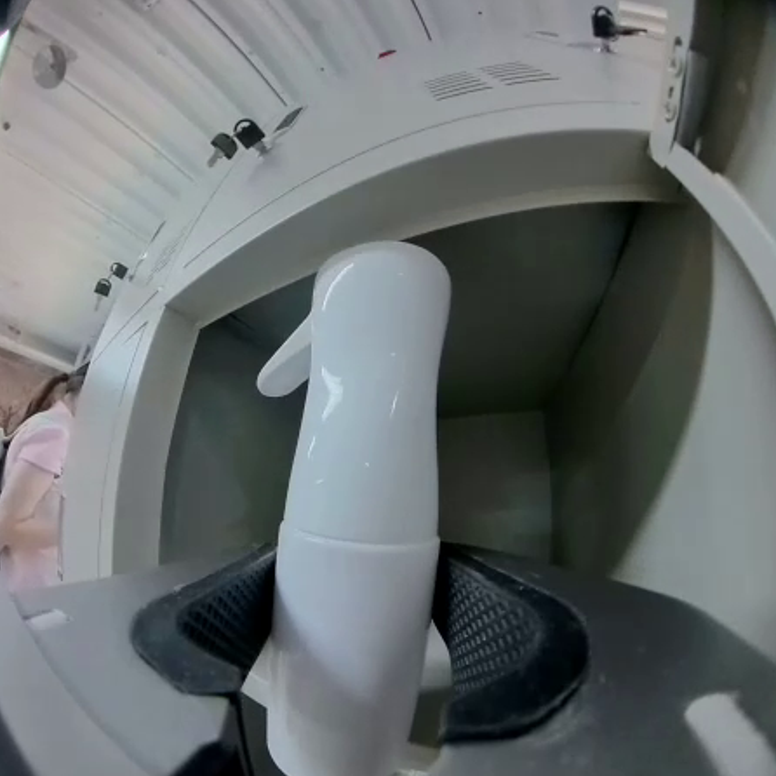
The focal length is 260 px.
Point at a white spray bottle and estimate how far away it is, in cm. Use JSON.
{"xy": [359, 486], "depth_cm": 7.2}
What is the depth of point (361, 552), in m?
0.069
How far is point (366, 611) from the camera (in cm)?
6.6
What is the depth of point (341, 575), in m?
0.068
